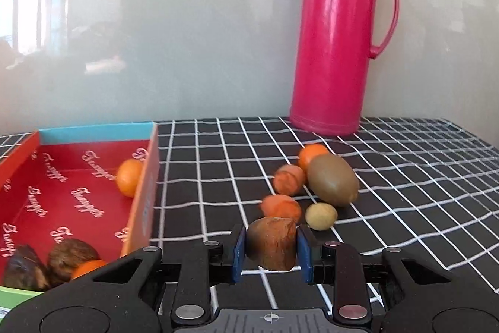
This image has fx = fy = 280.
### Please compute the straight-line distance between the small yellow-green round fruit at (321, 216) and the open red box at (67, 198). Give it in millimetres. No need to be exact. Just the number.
259

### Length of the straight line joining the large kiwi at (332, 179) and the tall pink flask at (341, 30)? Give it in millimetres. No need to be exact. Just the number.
266

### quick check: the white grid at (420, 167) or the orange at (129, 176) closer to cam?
orange

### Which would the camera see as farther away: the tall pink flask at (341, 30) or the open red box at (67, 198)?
tall pink flask

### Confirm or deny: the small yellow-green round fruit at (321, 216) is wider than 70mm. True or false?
false

